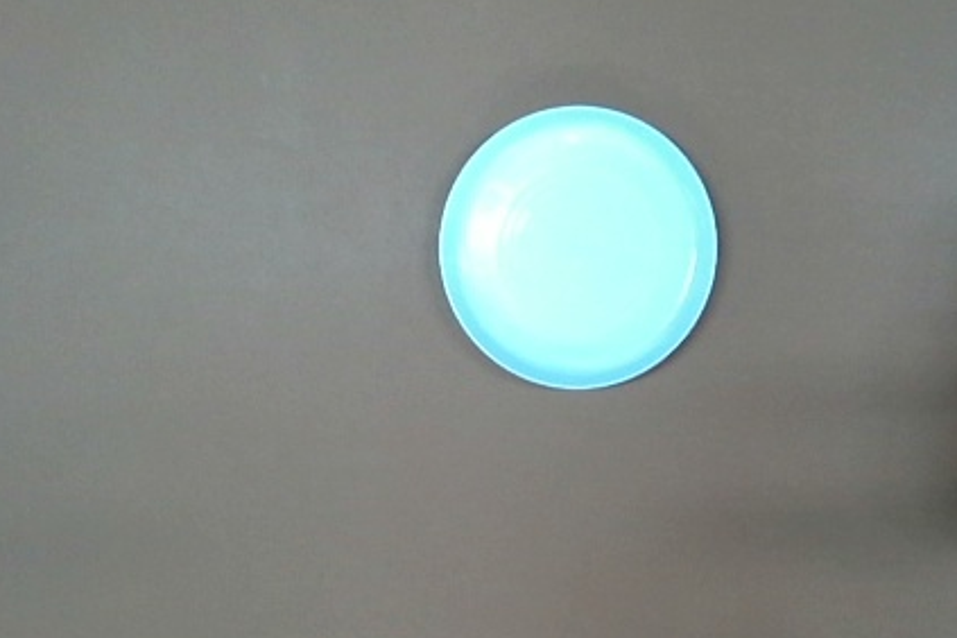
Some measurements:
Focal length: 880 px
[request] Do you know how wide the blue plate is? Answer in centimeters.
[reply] 18.5
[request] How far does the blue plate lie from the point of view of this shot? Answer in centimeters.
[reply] 59.0
